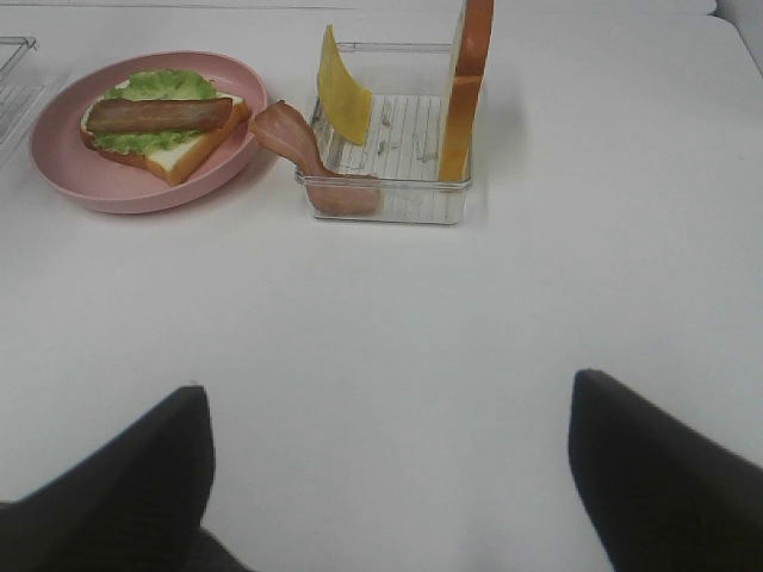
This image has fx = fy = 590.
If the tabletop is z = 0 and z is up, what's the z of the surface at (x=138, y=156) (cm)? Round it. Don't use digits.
two centimetres
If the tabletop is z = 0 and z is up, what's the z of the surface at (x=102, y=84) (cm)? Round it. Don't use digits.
two centimetres
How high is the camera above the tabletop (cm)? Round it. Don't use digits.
thirty-four centimetres
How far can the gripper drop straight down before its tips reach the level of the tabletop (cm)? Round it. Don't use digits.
twenty-three centimetres
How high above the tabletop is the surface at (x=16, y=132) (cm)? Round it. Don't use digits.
zero centimetres
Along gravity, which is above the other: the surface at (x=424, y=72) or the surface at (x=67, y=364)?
the surface at (x=424, y=72)
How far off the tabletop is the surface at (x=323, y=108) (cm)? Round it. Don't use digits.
four centimetres
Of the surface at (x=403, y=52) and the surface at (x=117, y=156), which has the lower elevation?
the surface at (x=117, y=156)
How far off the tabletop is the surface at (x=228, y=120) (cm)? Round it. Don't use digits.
three centimetres
